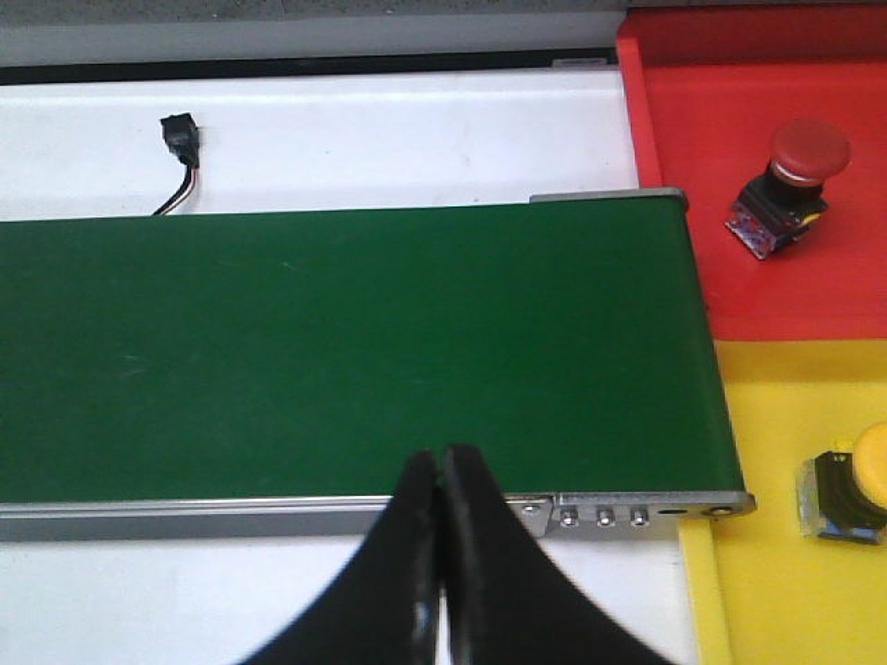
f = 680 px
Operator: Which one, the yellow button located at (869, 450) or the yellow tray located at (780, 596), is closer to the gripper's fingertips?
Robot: the yellow button
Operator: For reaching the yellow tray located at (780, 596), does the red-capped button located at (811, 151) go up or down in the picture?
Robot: down
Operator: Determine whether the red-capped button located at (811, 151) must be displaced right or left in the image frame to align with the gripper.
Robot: left
